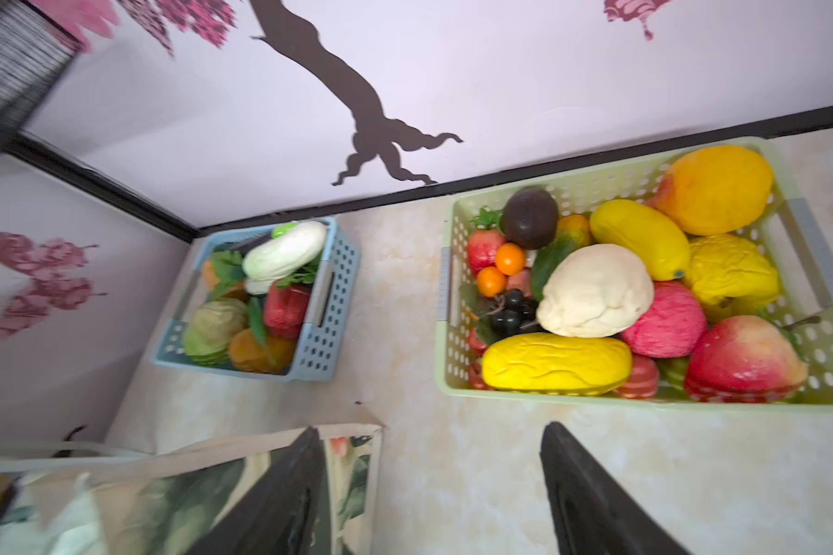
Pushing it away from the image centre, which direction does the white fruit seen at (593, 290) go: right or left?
right
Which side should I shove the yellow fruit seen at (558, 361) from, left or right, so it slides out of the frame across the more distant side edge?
right
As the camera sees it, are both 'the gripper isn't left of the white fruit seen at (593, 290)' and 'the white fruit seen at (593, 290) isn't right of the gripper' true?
no
